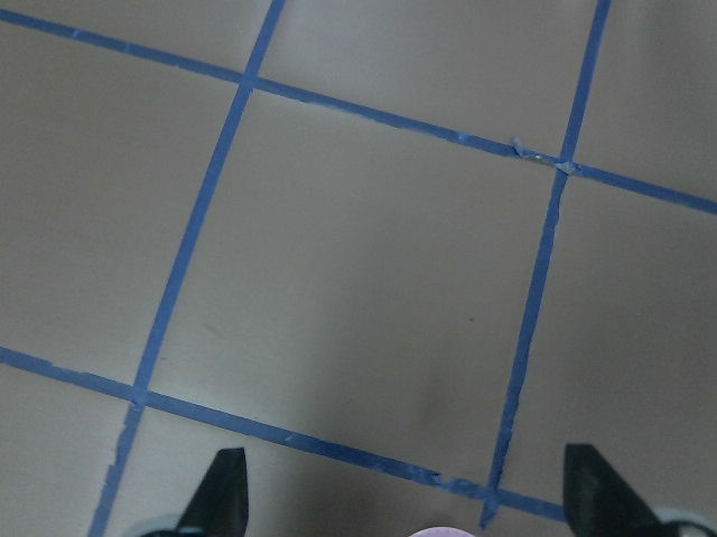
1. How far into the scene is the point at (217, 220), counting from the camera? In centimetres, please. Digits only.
37.4
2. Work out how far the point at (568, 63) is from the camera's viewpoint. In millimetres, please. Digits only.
403
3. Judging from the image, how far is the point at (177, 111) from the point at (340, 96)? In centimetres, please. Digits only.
12.2
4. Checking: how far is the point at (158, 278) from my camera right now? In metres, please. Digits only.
0.365
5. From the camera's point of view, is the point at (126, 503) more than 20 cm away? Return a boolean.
True
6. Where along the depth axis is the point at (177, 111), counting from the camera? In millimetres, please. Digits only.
390
